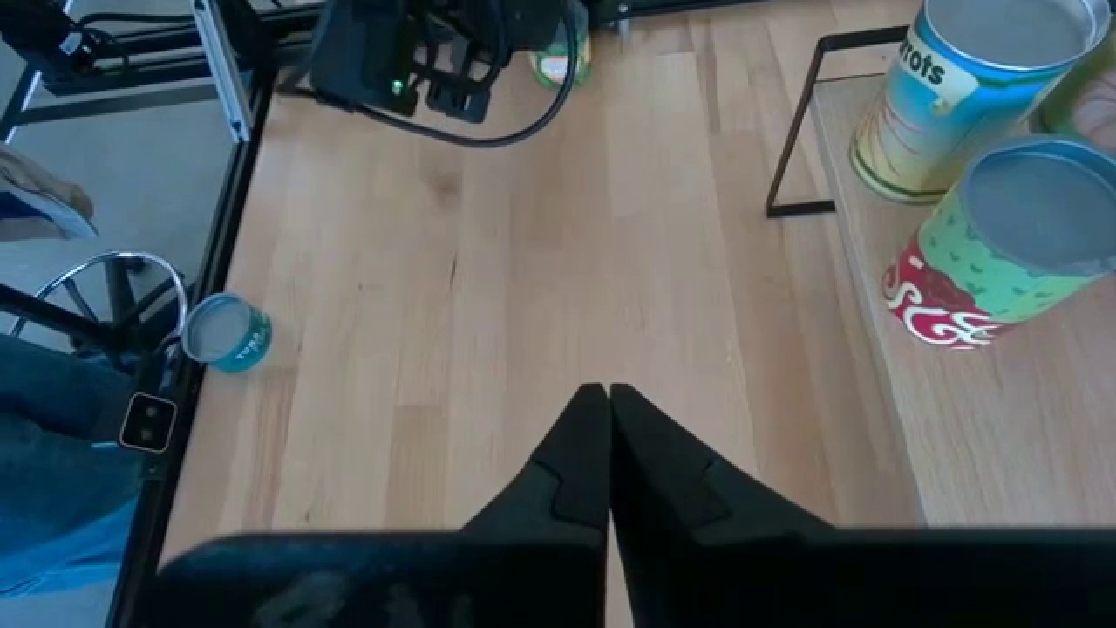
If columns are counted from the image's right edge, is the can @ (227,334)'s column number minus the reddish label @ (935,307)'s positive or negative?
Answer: Positive
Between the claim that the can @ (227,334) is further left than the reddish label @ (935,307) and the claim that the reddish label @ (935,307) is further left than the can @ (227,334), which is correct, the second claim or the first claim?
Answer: The first claim
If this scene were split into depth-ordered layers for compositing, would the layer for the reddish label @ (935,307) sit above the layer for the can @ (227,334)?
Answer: Yes
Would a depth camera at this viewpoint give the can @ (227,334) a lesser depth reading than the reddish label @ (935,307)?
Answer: No
